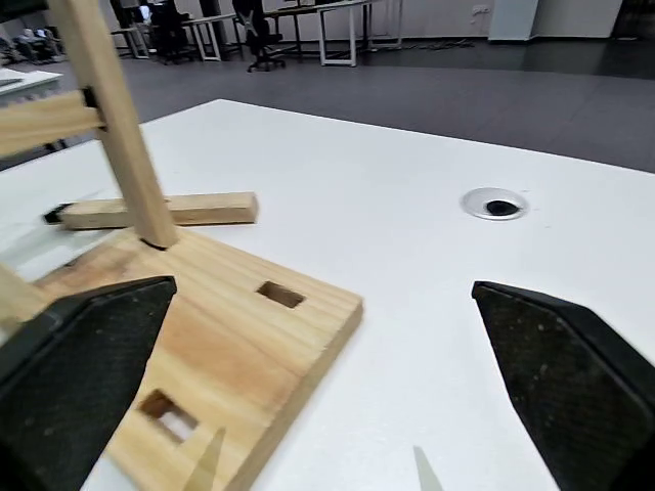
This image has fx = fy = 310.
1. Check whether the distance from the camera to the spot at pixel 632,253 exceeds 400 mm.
no
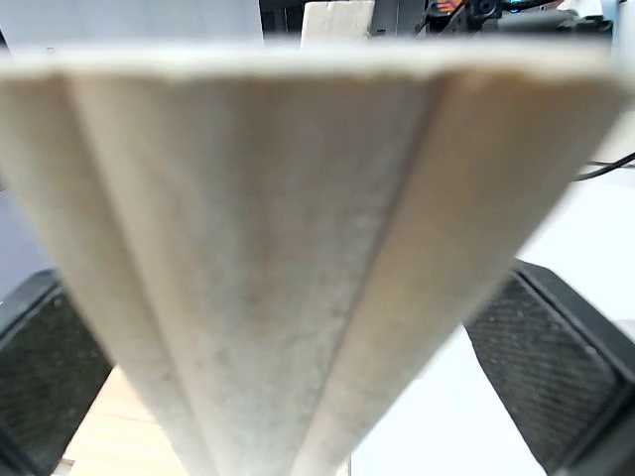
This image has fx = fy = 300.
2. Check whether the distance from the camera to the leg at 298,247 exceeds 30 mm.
yes
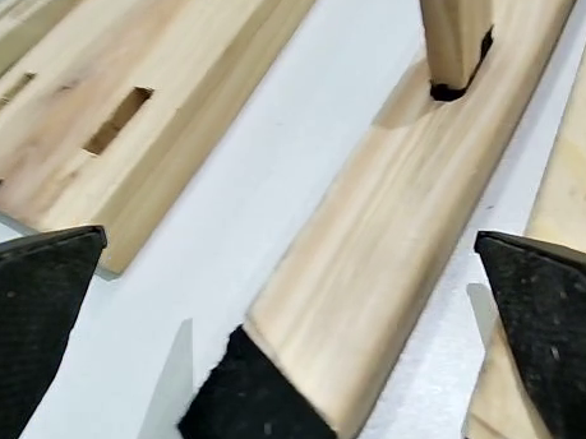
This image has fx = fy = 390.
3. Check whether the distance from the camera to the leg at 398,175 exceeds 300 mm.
no
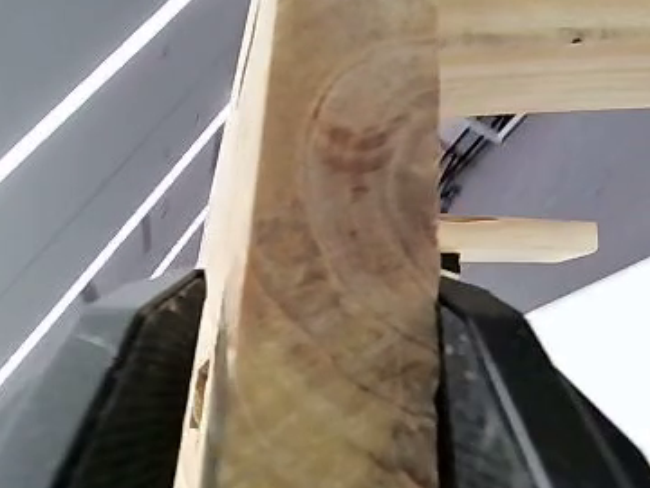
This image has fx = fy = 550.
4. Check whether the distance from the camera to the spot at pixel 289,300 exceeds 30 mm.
yes
